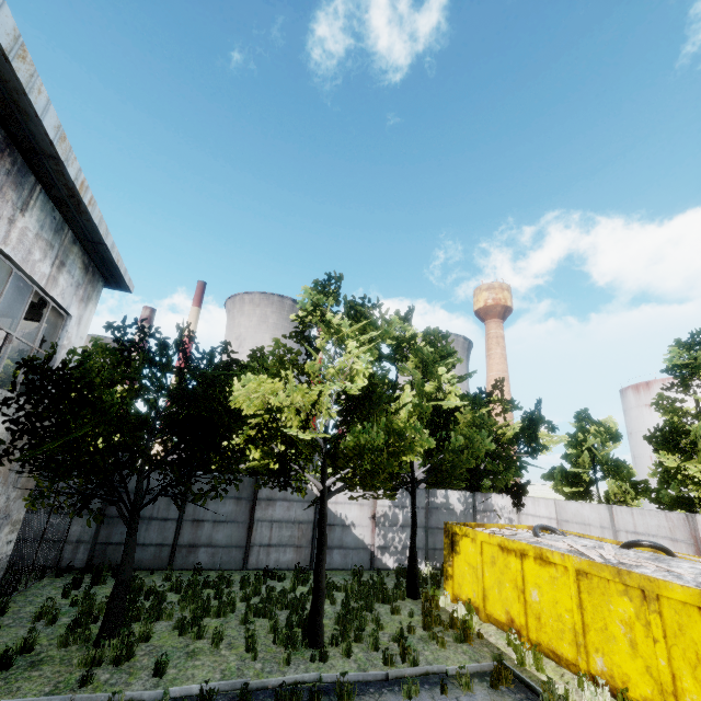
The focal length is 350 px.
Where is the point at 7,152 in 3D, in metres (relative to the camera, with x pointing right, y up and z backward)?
(-6.81, 3.92, -6.95)

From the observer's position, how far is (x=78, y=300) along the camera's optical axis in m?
10.7

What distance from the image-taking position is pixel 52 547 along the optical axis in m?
13.2

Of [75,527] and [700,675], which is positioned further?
[75,527]

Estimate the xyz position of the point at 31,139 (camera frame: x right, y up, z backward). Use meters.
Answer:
(-6.45, 4.26, -7.09)

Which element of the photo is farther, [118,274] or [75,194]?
[118,274]

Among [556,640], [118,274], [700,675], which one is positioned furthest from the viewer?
[118,274]

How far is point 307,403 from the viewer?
9.54 metres

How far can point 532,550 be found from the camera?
995cm

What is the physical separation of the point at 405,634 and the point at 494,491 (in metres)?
12.8

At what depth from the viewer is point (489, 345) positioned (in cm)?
6888

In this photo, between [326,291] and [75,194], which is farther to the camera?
[326,291]

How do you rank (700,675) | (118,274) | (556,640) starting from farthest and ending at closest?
(118,274), (556,640), (700,675)

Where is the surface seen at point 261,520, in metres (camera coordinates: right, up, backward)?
(-3.98, -7.59, -15.62)

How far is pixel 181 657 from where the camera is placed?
7.89m

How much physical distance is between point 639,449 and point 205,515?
161ft

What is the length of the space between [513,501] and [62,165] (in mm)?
23107

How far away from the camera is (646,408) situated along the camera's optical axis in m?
41.4

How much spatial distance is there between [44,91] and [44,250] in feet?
11.9

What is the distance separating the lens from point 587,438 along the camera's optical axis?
21.0m

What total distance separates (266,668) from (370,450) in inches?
208

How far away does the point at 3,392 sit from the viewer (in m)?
8.11

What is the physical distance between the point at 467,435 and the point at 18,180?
16007 millimetres
